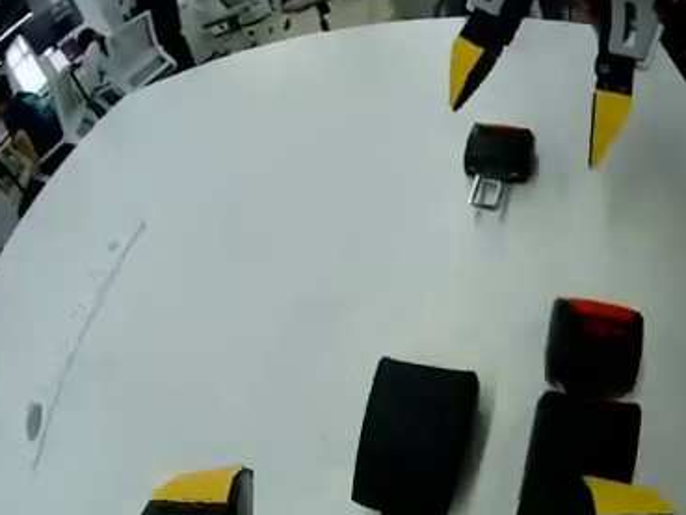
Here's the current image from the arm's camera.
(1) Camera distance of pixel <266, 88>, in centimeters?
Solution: 48.2 cm.
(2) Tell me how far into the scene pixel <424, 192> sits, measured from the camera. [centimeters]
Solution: 28.2 cm.
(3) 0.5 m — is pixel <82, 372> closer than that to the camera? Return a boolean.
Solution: True
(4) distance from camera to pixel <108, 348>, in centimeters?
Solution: 28.5 cm.
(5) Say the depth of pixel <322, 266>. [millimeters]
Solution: 267 mm.
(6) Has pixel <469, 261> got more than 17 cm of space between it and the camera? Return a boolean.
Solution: True
